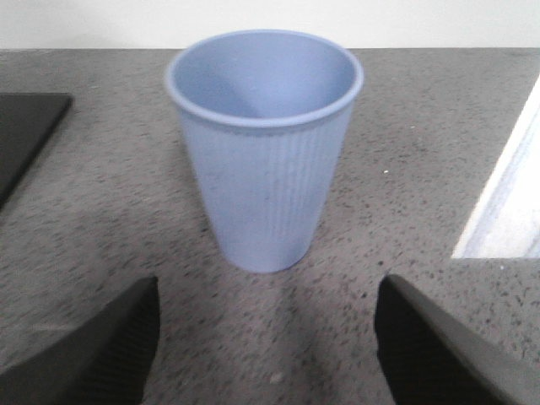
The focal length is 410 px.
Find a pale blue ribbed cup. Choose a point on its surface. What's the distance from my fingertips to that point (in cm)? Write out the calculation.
Where the fingertips would meet: pixel (278, 306), depth ≈ 11.7 cm
Pale blue ribbed cup: pixel (263, 97), depth ≈ 22.2 cm
Forward = object depth - fingertip depth = 22.2 - 11.7 = 10.5 cm
Right of the fingertips ≈ -0.5 cm
Down from the fingertips ≈ -8.3 cm
Distance = √(forward² + right² + down²) = √(10.5² + (-0.5)² + (-8.3)²) = 13.4 cm
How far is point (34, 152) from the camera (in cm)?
30.0
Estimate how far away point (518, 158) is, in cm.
30.9
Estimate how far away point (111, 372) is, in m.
0.072
